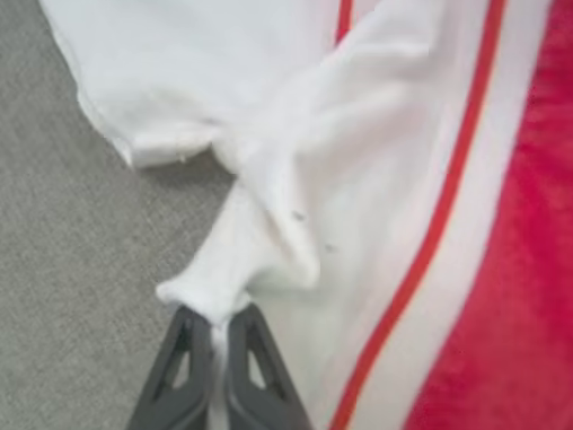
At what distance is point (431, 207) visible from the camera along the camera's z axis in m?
0.14

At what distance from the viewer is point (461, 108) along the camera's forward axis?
0.14 metres

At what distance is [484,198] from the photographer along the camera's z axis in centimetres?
13.8

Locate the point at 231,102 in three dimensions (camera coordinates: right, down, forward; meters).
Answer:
(-0.015, -0.031, 0.156)

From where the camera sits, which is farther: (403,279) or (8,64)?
(8,64)

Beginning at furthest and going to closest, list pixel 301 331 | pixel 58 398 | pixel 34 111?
pixel 34 111 > pixel 58 398 > pixel 301 331

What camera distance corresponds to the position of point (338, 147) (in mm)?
132

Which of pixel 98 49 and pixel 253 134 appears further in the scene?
pixel 98 49

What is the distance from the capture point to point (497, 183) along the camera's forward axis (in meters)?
0.14

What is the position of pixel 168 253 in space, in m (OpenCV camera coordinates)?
(-0.034, 0.011, 0.154)

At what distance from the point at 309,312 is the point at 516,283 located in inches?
1.91

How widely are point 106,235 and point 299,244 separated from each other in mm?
67

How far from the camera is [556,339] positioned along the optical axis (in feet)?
0.43

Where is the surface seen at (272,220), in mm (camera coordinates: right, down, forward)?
(-3, 1, 123)

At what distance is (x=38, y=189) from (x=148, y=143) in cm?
4.0

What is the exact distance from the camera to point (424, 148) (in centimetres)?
13.9

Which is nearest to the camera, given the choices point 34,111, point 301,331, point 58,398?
point 301,331

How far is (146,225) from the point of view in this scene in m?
0.16

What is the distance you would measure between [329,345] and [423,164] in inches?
1.92

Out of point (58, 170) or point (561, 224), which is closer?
point (561, 224)

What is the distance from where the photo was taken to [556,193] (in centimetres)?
13.9

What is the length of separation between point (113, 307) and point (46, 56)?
83mm

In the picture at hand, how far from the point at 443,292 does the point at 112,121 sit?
10.0cm
